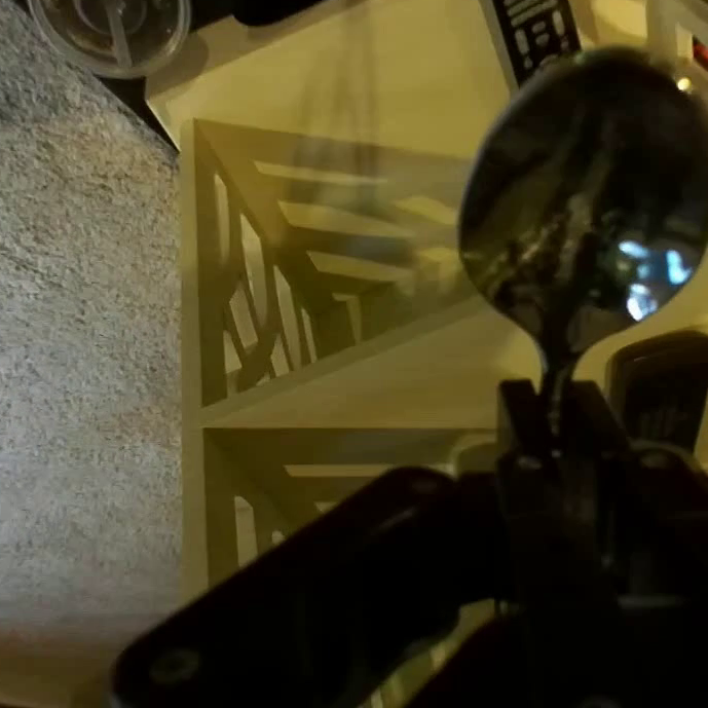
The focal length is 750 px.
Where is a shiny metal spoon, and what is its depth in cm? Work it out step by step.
Pixel: (591, 194)
Edges: (492, 305), (687, 94)
Size in pixels = √((687 − 492)² + (305 − 94)²) = 287 px
True size ≈ 4.9 cm
Distance from the camera = focal length × true size ÷ size in pixels = 750 × 4.9 ÷ 287 = 12.8 cm
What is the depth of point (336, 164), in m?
0.654
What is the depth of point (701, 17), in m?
0.460
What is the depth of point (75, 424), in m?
1.491
